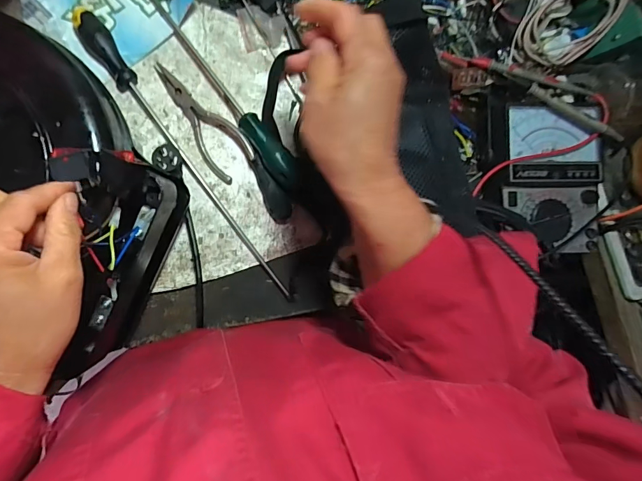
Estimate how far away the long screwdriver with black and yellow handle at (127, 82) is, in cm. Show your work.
Opposite edges: (84, 8), (287, 300)
True size parallel to the image plane ≈ 39.1 cm
Apparent size = √((287 - 84)² + (300 - 8)²) = 356 px
Focal length ≈ 410 px
Depth = focal length · true size / apparent size = 410 · 39.1 / 356 = 45.0 cm
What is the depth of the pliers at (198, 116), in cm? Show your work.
Opposite edges: (157, 62), (282, 224)
True size parallel to the image plane ≈ 22.7 cm
Apparent size = √((282 - 157)² + (224 - 62)²) = 205 px
Depth = focal length · true size / apparent size = 410 · 22.7 / 205 = 45.4 cm
